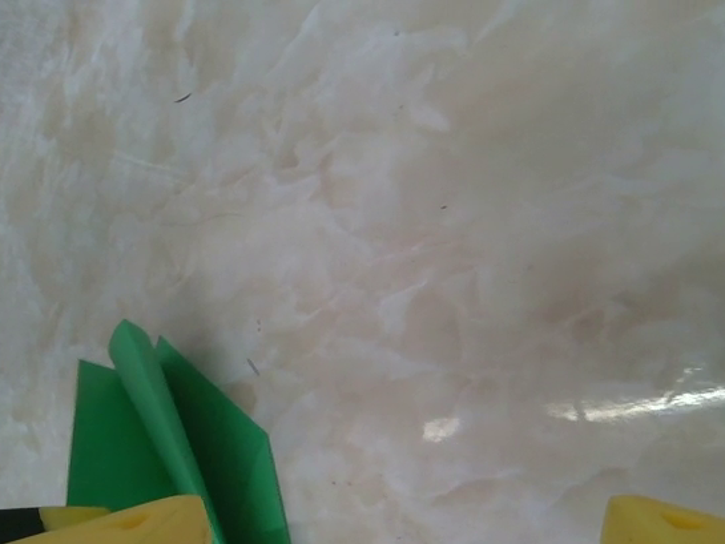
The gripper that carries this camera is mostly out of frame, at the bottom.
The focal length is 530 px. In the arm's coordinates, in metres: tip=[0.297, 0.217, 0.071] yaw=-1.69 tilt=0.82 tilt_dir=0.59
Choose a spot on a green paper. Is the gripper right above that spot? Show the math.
Green paper: pixel (156, 444)
Spot straight below the gripper: (536, 475)
Error right in the picture ≈ -0.147 m
Error up in the picture ≈ 0.002 m
Picture right, in the arm's axes = (cos(yaw), sin(yaw)) = (cos(-1.69), sin(-1.69)) = (-0.119, -0.993)
Picture up, in the arm's axes = (-sin(yaw), cos(yaw)) = (0.993, -0.119)
Move = error right × picture right + error up × picture up = -0.147 × (-0.119, -0.993) + 0.002 × (0.993, -0.119) = (0.019, 0.146) m
Goal = tip + move = (0.297, 0.217) + (0.019, 0.146) = (0.316, 0.363) m
Length of the move = √(0.019² + 0.146²) = 0.147 m
Lined up (within 0.02 m)? 0.147 ≥ 0.02, so no
